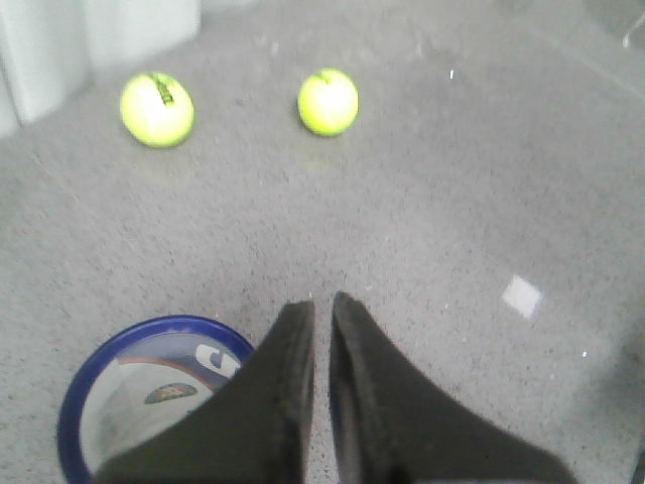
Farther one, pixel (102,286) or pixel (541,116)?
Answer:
pixel (541,116)
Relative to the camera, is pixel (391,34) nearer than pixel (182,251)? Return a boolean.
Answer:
False
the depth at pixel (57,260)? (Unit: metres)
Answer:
0.427
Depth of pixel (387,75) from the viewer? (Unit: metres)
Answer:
0.653
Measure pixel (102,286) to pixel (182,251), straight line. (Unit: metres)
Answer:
0.073
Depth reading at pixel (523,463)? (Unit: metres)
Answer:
0.058
